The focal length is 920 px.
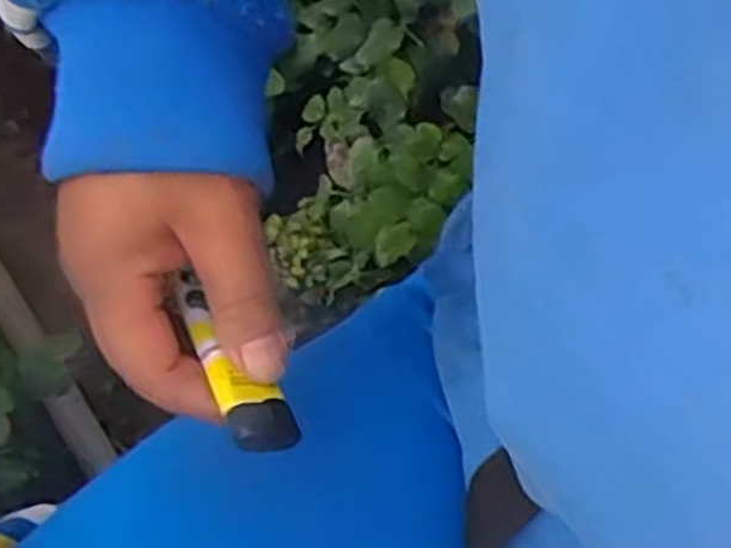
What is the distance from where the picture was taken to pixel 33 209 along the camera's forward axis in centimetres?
91.6

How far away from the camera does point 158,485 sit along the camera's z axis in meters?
0.377

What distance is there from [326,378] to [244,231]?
0.471 feet

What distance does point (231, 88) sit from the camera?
29.7 centimetres

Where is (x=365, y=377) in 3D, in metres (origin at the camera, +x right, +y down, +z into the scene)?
(0.000, 0.046, 0.413)

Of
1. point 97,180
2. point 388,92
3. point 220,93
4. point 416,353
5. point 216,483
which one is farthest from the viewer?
point 388,92

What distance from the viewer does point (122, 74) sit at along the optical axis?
28.0 centimetres

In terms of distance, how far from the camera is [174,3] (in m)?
0.268

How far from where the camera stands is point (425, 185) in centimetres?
56.5

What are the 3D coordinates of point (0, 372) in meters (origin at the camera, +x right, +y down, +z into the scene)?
(-0.227, 0.061, 0.575)

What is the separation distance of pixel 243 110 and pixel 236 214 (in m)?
0.044

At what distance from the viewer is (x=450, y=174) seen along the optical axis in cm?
56.4

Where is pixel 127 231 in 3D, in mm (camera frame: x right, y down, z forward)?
(-70, -13, 273)

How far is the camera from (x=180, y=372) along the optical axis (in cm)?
29.4

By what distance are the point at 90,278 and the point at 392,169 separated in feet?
1.112

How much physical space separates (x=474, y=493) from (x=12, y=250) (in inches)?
25.96

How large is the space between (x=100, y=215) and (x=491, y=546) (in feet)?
0.587

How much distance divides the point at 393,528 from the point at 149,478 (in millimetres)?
103

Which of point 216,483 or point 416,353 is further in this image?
point 416,353

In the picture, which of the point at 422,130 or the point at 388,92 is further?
the point at 388,92

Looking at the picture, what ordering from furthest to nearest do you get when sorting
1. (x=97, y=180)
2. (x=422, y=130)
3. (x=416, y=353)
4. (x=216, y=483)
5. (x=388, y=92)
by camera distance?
1. (x=388, y=92)
2. (x=422, y=130)
3. (x=416, y=353)
4. (x=216, y=483)
5. (x=97, y=180)

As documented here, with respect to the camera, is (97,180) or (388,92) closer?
(97,180)

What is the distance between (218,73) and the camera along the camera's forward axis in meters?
0.291
